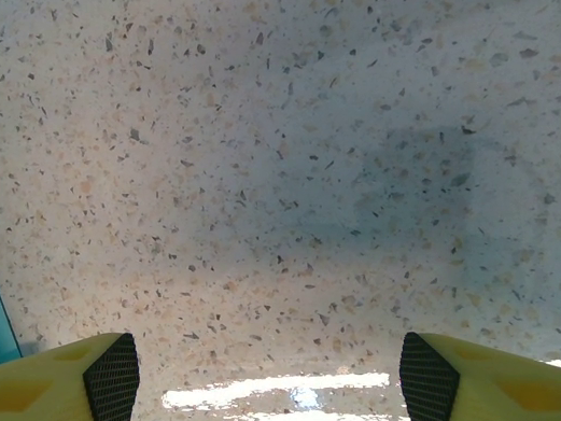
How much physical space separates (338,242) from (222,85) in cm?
5.8

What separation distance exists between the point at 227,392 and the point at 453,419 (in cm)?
8.3

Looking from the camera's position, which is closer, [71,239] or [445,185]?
[445,185]

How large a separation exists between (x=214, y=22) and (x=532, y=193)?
3.91 inches

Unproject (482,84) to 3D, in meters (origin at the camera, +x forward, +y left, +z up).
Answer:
(0.107, -0.051, 0.032)

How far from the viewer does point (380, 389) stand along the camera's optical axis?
0.12 metres

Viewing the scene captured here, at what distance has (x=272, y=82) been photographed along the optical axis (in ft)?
0.40

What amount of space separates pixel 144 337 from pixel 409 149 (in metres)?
0.10

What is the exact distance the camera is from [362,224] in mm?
119

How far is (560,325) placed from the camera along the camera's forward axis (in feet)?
0.35

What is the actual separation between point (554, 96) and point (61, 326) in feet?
0.56

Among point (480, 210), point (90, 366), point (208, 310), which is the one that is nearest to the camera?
point (90, 366)

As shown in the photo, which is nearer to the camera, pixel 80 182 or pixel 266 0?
pixel 266 0

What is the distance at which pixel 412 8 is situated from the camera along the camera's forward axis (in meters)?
0.11

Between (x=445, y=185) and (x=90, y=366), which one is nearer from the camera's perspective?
(x=90, y=366)

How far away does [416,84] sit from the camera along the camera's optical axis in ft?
0.36

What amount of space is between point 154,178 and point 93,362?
0.07 m

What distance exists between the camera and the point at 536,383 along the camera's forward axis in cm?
7.1

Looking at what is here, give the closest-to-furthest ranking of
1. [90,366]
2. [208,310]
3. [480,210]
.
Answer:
[90,366]
[480,210]
[208,310]

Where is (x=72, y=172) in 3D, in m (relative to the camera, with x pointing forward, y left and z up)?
(0.144, 0.073, 0.013)

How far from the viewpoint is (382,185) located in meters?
0.12

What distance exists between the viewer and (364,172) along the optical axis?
0.384 ft

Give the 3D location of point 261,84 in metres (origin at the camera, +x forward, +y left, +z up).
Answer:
(0.122, 0.006, 0.037)
